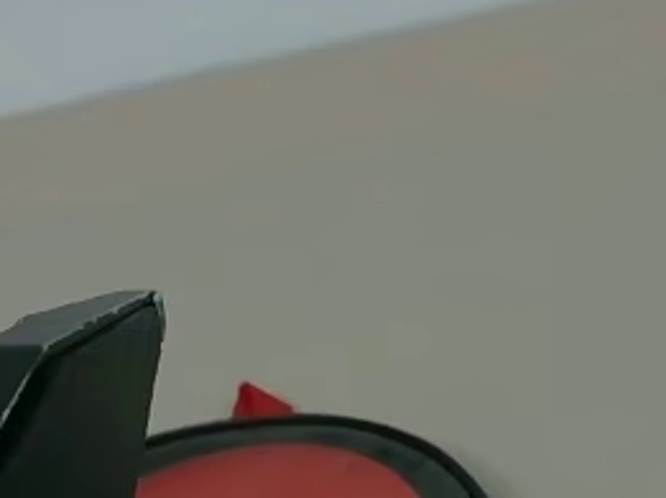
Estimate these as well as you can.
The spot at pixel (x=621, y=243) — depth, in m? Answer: around 0.361 meters
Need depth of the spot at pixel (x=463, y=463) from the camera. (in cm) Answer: around 28.8 centimeters
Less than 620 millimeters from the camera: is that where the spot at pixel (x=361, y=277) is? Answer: yep
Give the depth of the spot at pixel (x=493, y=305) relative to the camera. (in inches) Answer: around 13.7 inches
